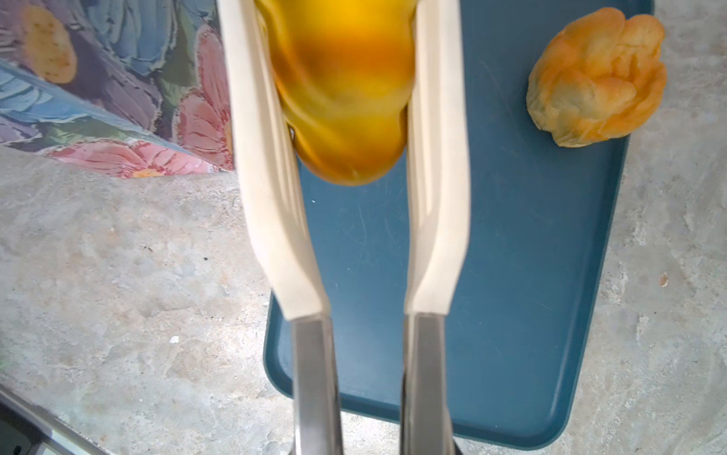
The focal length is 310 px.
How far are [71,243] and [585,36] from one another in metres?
0.464

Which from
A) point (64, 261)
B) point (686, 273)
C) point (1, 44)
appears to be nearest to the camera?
point (1, 44)

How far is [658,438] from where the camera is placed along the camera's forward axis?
0.249 m

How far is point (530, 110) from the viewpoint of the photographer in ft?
0.847

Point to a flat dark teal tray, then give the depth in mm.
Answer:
[538,298], 259 mm

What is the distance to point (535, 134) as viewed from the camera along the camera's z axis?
0.266 metres

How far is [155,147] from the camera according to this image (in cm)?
25.9

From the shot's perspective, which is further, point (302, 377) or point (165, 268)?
point (165, 268)

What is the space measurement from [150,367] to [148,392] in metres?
0.023

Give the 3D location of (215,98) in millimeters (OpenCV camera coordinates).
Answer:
(-124, -99, 270)

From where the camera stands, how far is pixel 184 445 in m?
0.282

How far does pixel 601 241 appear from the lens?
0.251 meters

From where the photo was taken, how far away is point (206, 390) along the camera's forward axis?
283 mm

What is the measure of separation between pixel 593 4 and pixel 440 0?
0.286 meters

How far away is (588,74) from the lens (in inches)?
8.69

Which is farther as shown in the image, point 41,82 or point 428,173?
point 41,82

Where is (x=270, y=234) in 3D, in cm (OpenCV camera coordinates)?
(-2.1, 0.2, 6.8)
